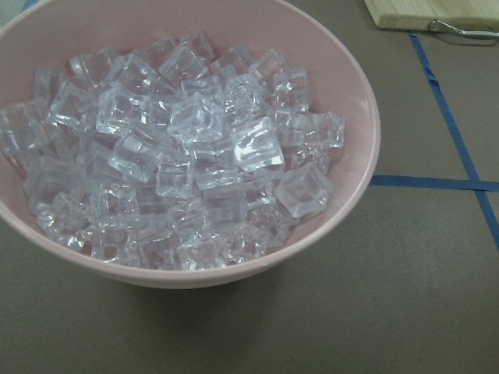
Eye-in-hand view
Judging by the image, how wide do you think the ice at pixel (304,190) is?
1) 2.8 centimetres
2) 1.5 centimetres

1

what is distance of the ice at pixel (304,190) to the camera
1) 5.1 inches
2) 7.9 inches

2

